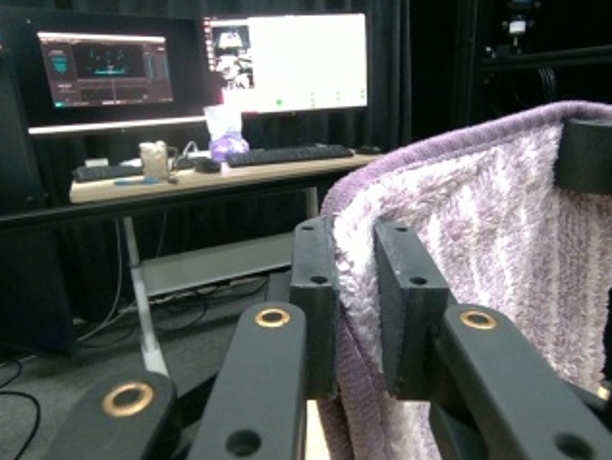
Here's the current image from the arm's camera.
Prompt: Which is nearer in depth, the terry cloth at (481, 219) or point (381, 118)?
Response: terry cloth at (481, 219)

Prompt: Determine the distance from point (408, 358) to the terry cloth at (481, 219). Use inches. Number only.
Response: 2.8

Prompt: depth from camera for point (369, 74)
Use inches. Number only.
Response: 67.2

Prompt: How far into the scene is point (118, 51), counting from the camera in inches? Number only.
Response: 54.4

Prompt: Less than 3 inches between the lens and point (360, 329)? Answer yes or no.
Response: no

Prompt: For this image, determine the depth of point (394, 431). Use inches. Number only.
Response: 3.5

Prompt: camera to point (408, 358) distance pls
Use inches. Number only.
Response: 3.0

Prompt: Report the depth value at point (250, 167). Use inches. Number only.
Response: 55.4

